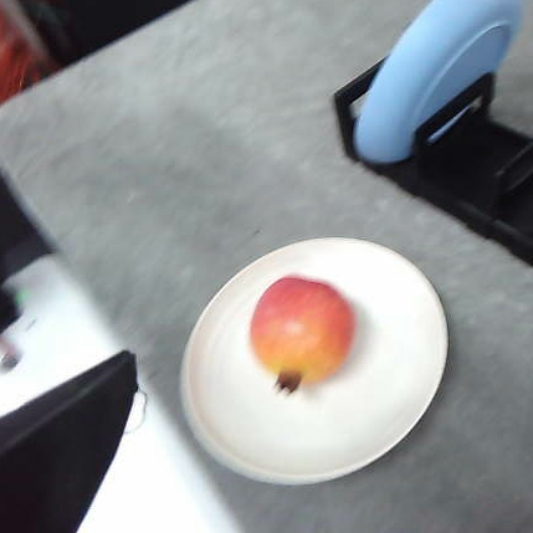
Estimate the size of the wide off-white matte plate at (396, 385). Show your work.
Actual size ≈ 20.8 cm
Edges: (216, 459), (412, 263)
Size in pixels = √((412 - 216)² + (459 - 263)²) = 277 px
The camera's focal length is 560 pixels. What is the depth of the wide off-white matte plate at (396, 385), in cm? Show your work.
Distance = focal length × actual size / size in pixels = 560 × 20.8 / 277 = 42.1 cm
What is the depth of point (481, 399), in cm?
40.2
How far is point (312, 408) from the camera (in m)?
0.415
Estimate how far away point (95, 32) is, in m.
1.624
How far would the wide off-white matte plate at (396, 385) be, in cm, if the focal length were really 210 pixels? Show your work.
Distance = focal length × actual size / size in pixels = 210 × 20.8 / 277 = 15.8 cm
